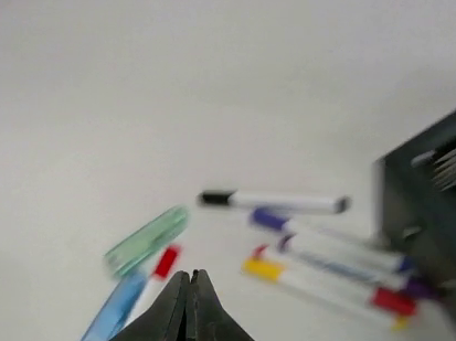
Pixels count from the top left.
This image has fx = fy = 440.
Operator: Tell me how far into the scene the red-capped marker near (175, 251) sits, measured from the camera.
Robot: The depth is 37.9 centimetres.
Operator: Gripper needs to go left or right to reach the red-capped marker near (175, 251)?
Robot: left
